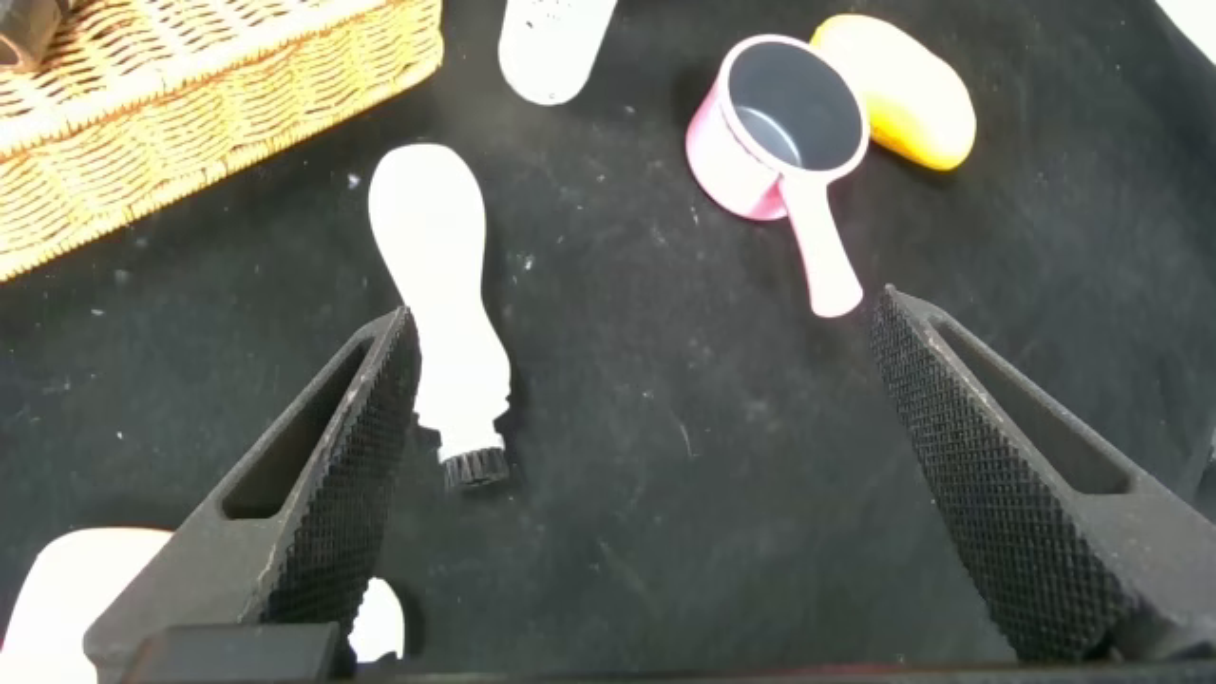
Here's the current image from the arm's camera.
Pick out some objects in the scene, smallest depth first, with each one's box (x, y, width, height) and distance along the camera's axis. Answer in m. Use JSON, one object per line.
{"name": "white plastic object", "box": [0, 528, 405, 156], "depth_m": 0.194}
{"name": "wicker basket", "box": [0, 0, 443, 281], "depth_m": 0.214}
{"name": "white plastic object", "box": [369, 144, 140, 320], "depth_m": 0.262}
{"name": "white plastic object", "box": [498, 0, 118, 106], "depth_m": 0.297}
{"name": "pink cup with handle", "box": [686, 34, 184, 283], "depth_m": 0.358}
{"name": "yellow mango", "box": [811, 13, 166, 158], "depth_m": 0.369}

